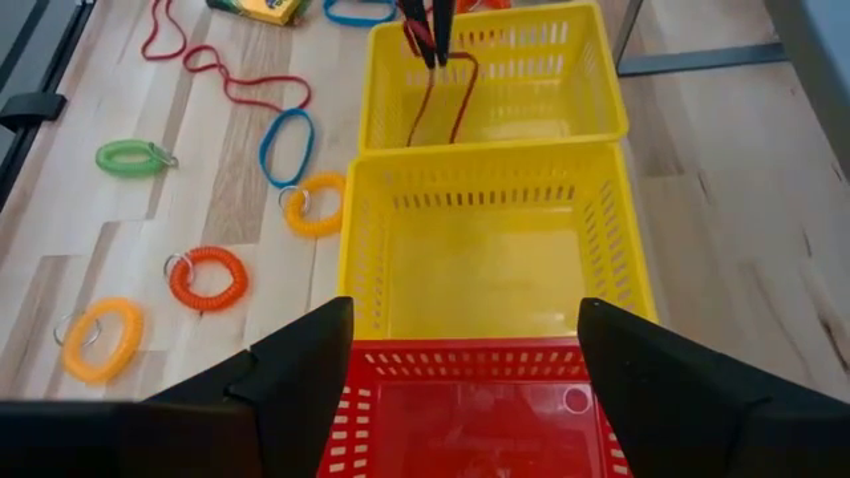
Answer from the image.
| the yellow basket seen at (492,234) L/R | Right |
| the red basket seen at (465,409) distance from fingertips | 15.2 cm |
| the yellow basket seen at (492,234) depth | 28.4 cm |
